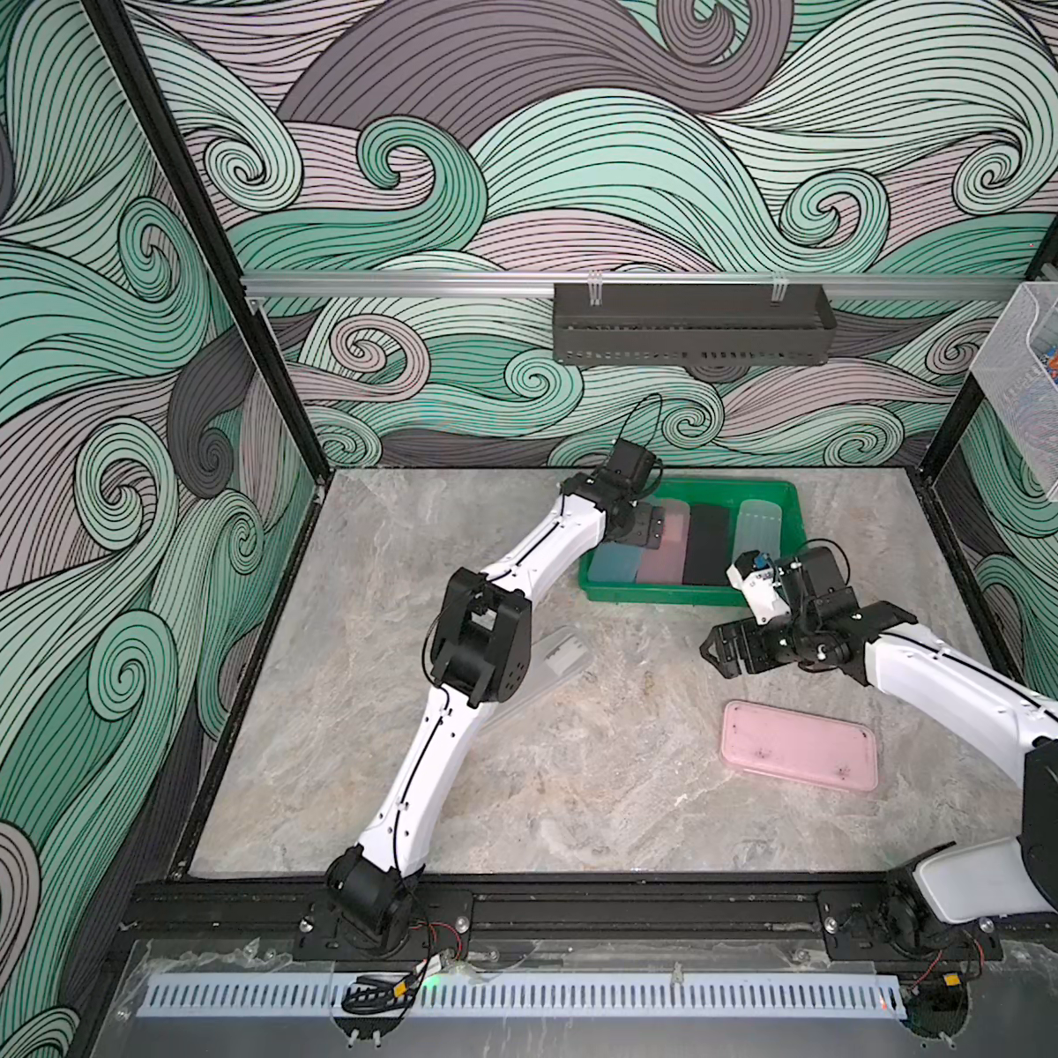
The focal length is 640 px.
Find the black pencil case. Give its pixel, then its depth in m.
(708, 543), 1.106 m
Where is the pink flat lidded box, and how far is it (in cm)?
(836, 753), 85.5 cm
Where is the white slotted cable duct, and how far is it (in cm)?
(844, 994), 71.1 cm
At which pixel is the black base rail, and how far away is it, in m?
(460, 924), 0.744 m
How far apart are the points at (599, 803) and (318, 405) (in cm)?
83.7
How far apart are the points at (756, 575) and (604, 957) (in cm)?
47.8
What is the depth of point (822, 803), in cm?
84.3
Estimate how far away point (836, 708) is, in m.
0.93
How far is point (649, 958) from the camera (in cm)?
73.5
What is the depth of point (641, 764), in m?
0.88
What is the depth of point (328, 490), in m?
1.21
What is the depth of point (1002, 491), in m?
1.07
